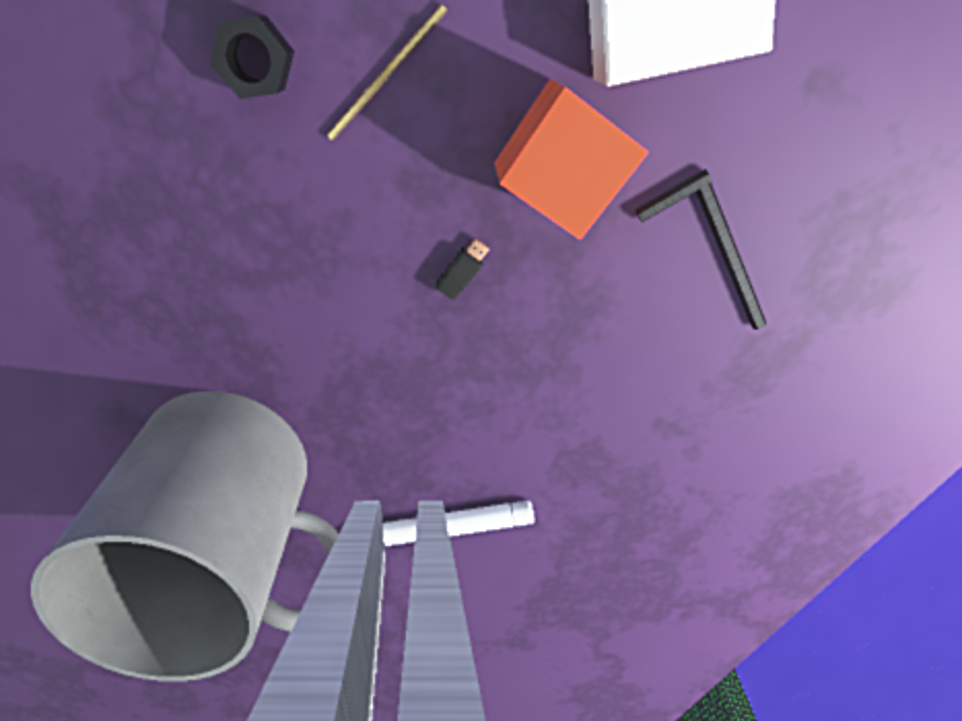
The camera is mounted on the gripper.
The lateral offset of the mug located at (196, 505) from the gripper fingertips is 9.7 centimetres to the left.
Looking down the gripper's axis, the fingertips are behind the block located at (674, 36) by 17.1 centimetres.
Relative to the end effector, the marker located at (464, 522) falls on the right.
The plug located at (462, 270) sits 18.9 centimetres from the gripper's fingertips.
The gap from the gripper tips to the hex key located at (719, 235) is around 22.8 centimetres.
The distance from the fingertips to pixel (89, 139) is 24.5 centimetres.
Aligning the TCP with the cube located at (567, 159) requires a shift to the right.
